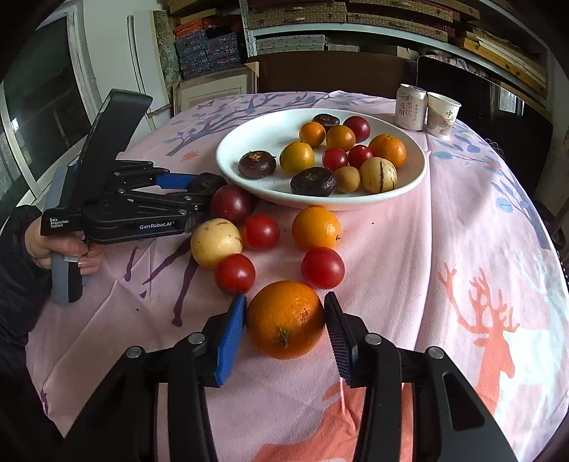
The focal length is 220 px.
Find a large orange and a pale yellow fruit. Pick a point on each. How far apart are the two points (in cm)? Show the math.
Large orange: pixel (285, 315), depth ≈ 10.5 cm
Pale yellow fruit: pixel (216, 239), depth ≈ 16.0 cm
Offset in the image plane ≈ 6.5 cm
Depth offset = 16.0 - 10.5 = 5.5 cm
Distance = √(offset in the image plane² + depth offset²) = √(6.5² + 5.5²) = 8.5 cm
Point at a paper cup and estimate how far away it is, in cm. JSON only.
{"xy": [443, 109], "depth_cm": 26.8}
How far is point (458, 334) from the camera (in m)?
0.112
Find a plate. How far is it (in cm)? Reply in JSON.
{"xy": [269, 132], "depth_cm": 30.8}
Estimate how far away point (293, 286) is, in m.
0.119
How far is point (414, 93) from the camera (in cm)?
28.4
